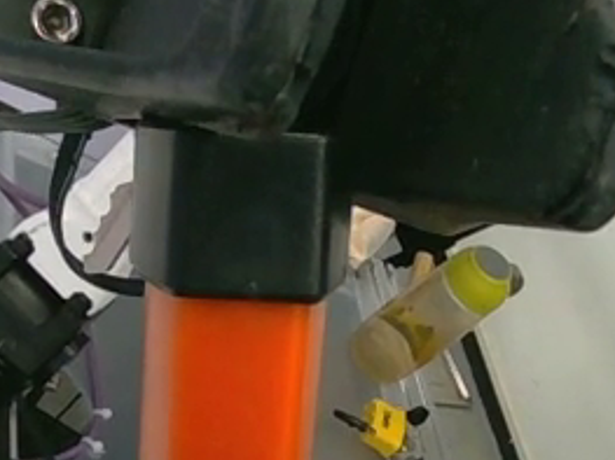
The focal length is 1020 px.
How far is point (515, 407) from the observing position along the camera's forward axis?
2857 millimetres

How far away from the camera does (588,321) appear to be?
9.049 ft

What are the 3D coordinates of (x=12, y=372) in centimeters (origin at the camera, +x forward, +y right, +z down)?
(61.0, -18.2, 8.8)

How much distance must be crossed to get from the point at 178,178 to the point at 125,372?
718 mm

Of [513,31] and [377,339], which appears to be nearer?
[513,31]

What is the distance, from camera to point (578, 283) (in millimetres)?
2827

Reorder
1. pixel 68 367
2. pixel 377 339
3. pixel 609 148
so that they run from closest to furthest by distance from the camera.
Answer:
pixel 609 148 → pixel 68 367 → pixel 377 339

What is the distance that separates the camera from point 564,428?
2.713 meters

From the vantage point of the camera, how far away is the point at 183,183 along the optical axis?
0.106 meters

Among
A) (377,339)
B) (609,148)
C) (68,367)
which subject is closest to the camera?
(609,148)

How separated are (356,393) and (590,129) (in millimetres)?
928

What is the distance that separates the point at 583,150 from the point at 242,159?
0.033m

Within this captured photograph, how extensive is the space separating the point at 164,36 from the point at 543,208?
1.66 inches

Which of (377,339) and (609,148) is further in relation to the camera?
(377,339)

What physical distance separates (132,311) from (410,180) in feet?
2.481

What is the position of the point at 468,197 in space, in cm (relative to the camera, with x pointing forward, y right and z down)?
(10.5, 1.6, -0.3)

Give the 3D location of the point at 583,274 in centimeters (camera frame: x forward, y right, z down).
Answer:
(282.6, 75.5, 12.9)

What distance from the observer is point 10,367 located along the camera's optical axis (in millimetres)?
607

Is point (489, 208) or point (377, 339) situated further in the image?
point (377, 339)

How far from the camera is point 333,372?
100.7 centimetres

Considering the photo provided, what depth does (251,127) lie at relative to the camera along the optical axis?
102mm

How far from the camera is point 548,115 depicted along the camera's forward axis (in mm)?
100

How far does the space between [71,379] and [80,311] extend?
177 millimetres
